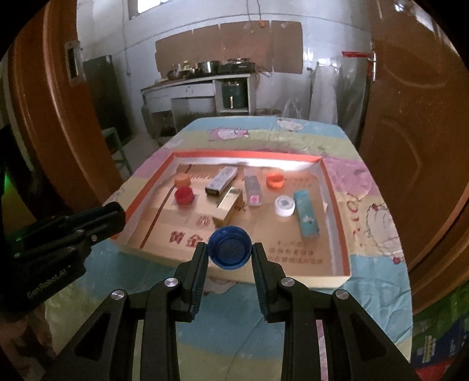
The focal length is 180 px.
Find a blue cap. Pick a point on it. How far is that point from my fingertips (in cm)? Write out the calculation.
Where the fingertips would meet: pixel (232, 250), depth: about 12.9 cm
Blue cap: pixel (230, 245), depth: about 12.1 cm
Ahead = object depth - fingertip depth = 12.1 - 12.9 = -0.8 cm
Right of the fingertips: about -0.2 cm
Down from the fingertips: about -0.6 cm
Distance = sqrt(ahead^2 + right^2 + down^2) = sqrt((-0.8)^2 + (-0.2)^2 + (-0.6)^2) = 1.0 cm
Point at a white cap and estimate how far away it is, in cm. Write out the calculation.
Location: (284, 204)
Opposite edges: (274, 205), (295, 205)
Apparent size = 295 - 274 = 21 px
Actual size: about 2.9 cm
Distance from the camera = focal length * actual size / apparent size = 180 * 2.9 / 21 = 24.9 cm
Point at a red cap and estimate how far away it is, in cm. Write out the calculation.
Location: (184, 195)
Opposite edges: (175, 199), (193, 192)
Apparent size = sqrt((193 - 175)^2 + (199 - 192)^2) = 19 px
Actual size: about 2.9 cm
Distance from the camera = focal length * actual size / apparent size = 180 * 2.9 / 19 = 27.5 cm
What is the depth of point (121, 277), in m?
0.193
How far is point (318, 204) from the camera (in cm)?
25.3
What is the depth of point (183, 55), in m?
1.626
